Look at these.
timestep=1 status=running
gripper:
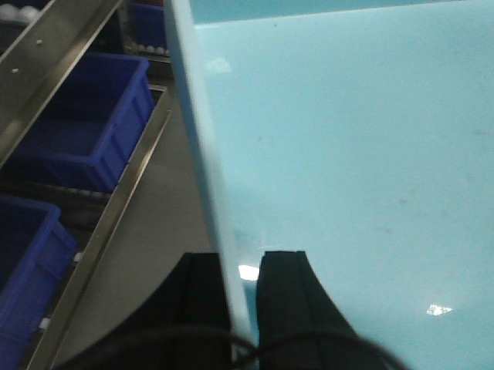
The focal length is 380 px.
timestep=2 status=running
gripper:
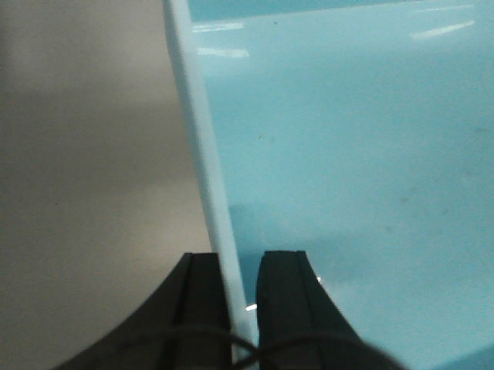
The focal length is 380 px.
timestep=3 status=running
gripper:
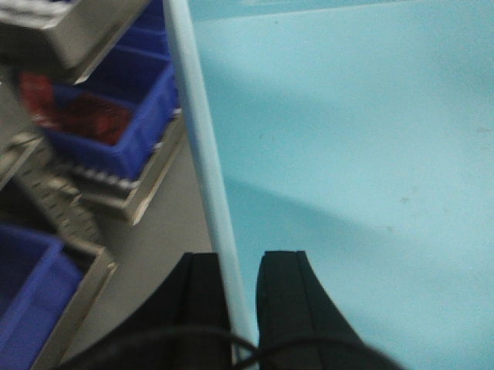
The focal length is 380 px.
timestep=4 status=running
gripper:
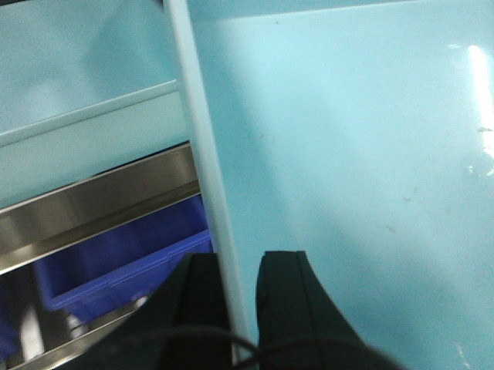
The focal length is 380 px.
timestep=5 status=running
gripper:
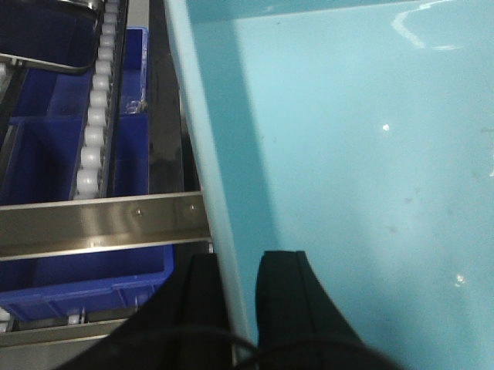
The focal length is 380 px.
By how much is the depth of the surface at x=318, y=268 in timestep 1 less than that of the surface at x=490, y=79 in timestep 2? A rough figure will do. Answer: 48 mm.
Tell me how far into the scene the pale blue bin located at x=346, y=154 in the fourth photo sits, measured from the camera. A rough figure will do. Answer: About 202 mm.
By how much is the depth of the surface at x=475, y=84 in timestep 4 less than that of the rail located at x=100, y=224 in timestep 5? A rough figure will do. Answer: 178 mm.
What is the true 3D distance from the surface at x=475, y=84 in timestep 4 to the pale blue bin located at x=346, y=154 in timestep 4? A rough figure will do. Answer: About 95 mm.
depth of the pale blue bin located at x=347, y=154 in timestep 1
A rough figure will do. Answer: About 206 mm.
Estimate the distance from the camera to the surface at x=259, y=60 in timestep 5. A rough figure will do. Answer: About 221 mm.
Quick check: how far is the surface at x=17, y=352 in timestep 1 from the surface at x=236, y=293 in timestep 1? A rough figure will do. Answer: About 887 mm.
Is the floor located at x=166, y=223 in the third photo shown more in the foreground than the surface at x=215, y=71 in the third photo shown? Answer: No.
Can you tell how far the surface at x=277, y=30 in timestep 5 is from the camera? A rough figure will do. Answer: About 224 mm.
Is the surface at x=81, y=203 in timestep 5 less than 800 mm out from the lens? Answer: Yes.
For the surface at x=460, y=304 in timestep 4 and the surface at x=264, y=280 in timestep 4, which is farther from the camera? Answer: The surface at x=460, y=304 in timestep 4.
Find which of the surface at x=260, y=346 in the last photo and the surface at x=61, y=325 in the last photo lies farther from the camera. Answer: The surface at x=61, y=325 in the last photo.
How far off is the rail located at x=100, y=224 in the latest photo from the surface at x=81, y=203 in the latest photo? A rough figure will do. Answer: About 32 mm.
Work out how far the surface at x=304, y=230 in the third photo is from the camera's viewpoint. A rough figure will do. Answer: About 201 mm.
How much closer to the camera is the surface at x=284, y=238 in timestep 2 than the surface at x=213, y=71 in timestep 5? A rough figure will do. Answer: 52 mm.
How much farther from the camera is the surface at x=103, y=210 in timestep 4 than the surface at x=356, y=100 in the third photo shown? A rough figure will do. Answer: 175 mm.
